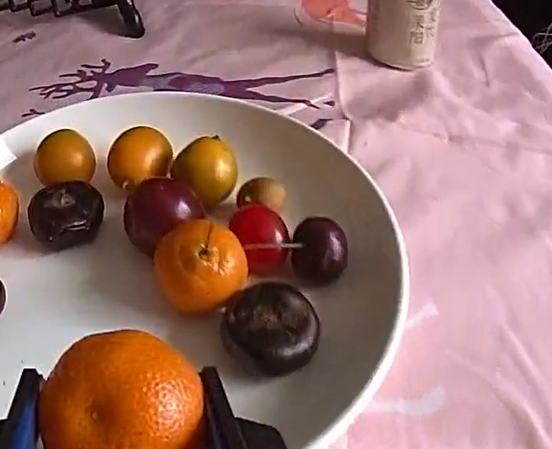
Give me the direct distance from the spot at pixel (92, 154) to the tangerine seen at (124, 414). 8.5 in
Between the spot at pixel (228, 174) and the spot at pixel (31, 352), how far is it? 5.2 in
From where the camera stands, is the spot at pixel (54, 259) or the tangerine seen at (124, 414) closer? the tangerine seen at (124, 414)
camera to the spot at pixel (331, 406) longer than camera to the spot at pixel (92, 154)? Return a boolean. false
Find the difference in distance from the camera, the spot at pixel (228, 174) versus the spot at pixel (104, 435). 7.1 in
